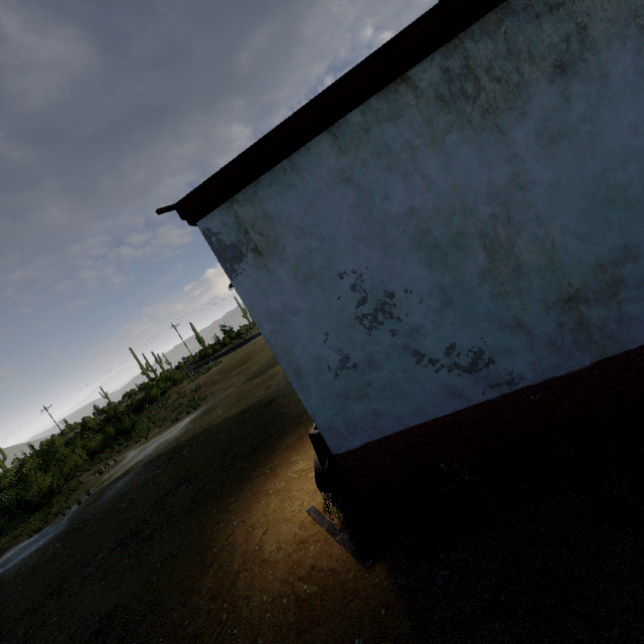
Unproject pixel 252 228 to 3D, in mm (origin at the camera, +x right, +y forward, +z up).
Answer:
(-751, 3457, 999)

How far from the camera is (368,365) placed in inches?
141

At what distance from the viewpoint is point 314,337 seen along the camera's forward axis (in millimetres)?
3631

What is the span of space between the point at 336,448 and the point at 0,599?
11.4m

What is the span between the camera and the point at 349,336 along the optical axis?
354cm

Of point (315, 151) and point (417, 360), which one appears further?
point (417, 360)

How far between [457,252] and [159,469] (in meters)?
12.8

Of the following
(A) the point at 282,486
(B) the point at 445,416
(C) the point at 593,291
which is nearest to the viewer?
(C) the point at 593,291

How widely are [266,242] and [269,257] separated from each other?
0.16m

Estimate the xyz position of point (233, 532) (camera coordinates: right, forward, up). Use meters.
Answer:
(-1.42, 5.21, -3.41)

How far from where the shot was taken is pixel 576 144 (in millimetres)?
2689

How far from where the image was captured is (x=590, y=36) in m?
2.50

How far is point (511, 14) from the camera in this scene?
2.56 metres

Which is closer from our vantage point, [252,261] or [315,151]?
[315,151]

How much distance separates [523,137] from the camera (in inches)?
108

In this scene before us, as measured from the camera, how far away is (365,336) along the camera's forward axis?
350 cm

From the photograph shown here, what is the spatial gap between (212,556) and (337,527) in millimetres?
2353

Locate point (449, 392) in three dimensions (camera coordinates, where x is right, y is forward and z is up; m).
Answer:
(1.37, 3.47, -0.76)

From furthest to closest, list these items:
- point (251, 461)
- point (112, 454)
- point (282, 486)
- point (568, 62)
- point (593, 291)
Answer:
point (112, 454)
point (251, 461)
point (282, 486)
point (593, 291)
point (568, 62)

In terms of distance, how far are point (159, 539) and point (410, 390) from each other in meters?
6.46

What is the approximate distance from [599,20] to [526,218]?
1.47 meters

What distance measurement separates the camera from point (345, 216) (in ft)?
10.6
